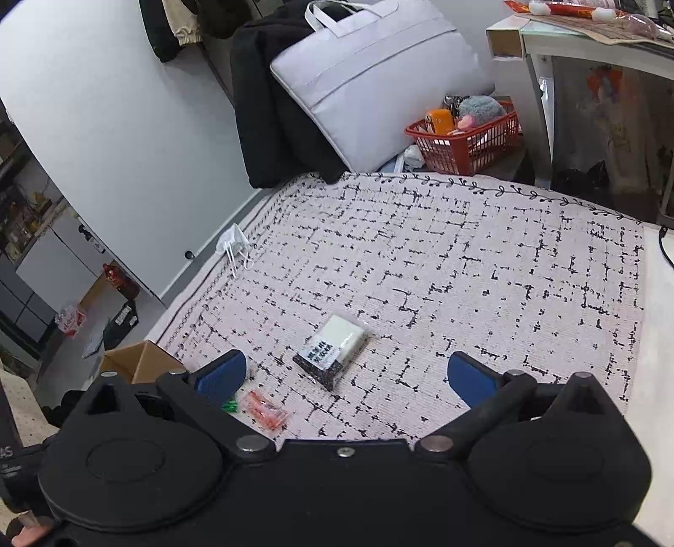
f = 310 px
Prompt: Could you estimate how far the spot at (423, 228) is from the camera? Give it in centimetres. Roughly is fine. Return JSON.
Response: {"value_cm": 41}

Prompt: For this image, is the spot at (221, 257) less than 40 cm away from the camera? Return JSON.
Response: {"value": false}

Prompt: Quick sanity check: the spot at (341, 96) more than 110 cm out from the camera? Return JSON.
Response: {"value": false}

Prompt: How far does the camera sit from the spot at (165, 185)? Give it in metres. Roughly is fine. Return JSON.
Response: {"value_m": 1.26}

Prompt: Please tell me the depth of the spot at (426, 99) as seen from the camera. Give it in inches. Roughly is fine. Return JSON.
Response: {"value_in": 20}

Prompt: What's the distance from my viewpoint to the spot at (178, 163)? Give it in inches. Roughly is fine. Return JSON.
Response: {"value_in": 50}

